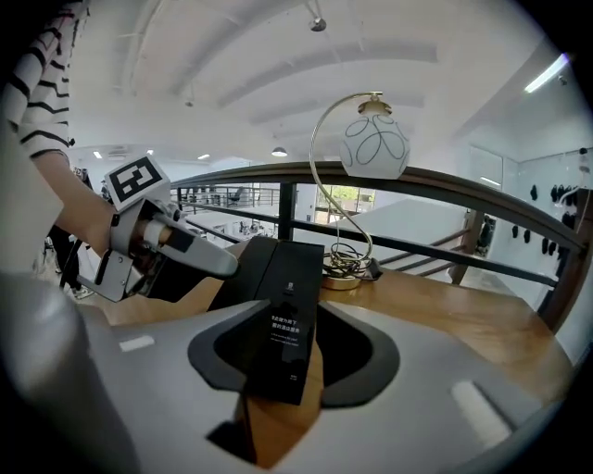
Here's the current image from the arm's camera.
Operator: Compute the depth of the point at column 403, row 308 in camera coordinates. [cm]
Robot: 23 cm
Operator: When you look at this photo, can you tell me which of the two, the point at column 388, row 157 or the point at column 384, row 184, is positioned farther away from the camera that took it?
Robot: the point at column 384, row 184
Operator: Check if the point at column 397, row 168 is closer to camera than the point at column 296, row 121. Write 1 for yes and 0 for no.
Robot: 1
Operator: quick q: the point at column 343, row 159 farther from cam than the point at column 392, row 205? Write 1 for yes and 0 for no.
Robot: 0
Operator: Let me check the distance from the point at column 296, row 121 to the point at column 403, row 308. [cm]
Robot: 610 cm
